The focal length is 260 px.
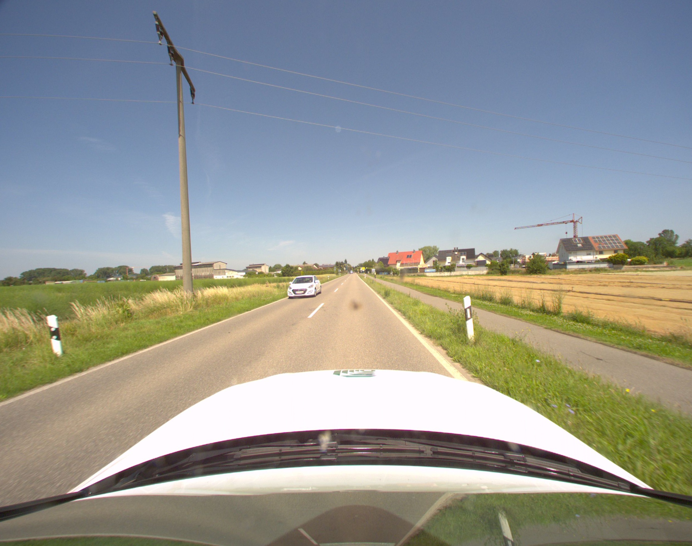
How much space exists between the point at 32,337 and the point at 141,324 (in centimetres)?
226

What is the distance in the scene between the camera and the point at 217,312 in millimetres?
10834

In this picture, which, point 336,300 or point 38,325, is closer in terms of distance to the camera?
point 38,325

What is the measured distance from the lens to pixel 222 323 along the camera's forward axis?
8.65 m

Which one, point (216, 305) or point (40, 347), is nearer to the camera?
point (40, 347)

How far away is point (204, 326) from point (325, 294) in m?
10.6

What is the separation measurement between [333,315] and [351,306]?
2.18 m

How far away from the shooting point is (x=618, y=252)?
76036 mm

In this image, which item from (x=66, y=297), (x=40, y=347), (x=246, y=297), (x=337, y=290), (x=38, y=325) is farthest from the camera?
(x=337, y=290)

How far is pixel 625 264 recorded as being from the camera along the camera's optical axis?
76.1 metres

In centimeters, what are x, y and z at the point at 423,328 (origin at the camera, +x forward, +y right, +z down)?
(649, 182, 141)

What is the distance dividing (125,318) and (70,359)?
17.5 feet

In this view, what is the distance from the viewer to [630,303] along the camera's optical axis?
44.0ft

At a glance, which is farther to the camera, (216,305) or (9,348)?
(216,305)

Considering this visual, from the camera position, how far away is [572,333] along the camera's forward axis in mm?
7481

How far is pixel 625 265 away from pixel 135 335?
11041 centimetres

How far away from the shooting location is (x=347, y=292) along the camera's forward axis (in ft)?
62.5

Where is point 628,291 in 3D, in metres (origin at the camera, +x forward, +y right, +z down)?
(19.83, 21.27, 1.50)

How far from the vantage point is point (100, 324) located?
333 inches

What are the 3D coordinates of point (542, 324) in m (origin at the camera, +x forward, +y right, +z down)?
(8.68, 6.43, 1.75)

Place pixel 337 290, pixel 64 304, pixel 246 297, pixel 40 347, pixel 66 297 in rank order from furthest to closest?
pixel 337 290
pixel 246 297
pixel 66 297
pixel 64 304
pixel 40 347

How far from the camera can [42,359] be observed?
5334 millimetres

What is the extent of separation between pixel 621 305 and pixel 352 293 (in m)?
14.9
